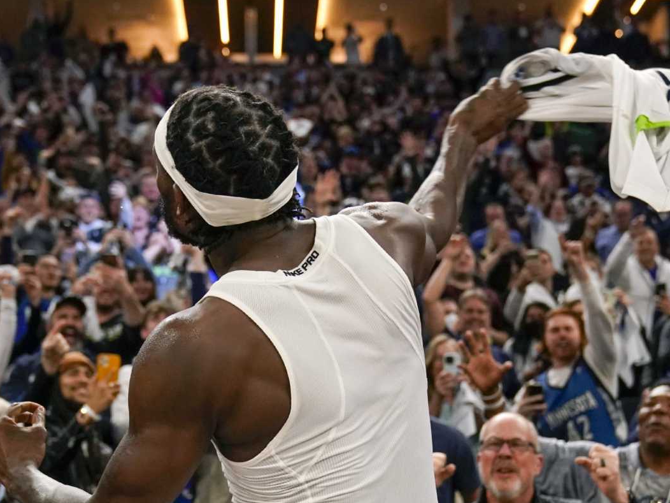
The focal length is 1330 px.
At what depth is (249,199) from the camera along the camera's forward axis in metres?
2.33

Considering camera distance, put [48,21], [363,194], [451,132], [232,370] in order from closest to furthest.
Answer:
[232,370]
[451,132]
[363,194]
[48,21]

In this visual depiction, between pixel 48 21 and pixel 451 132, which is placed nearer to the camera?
pixel 451 132

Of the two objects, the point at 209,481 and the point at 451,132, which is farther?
the point at 209,481

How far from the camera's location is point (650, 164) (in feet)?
10.3

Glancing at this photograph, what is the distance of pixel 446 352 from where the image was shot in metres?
6.67

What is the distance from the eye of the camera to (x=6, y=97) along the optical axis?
62.3 feet

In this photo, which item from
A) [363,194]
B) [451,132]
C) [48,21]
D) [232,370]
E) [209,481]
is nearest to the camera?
[232,370]

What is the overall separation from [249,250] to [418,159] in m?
10.9

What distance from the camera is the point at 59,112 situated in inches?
618

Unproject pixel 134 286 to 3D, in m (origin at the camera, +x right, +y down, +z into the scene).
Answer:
(-1.25, 0.22, 8.22)

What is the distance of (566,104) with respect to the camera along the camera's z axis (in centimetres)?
328

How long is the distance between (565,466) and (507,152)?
9137 millimetres

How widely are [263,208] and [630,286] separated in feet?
22.2

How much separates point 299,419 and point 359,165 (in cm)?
1132

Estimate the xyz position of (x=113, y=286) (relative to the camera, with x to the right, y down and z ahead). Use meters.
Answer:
(-1.26, 0.20, 7.51)

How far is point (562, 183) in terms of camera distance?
1415 centimetres

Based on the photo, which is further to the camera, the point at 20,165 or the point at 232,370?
the point at 20,165

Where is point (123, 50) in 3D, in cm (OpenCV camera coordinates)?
(-340, -325, 2130)

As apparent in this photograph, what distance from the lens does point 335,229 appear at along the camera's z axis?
2.43 metres

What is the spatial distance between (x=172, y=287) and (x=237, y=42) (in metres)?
19.1

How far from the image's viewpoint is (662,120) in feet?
10.7

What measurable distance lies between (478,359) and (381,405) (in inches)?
109
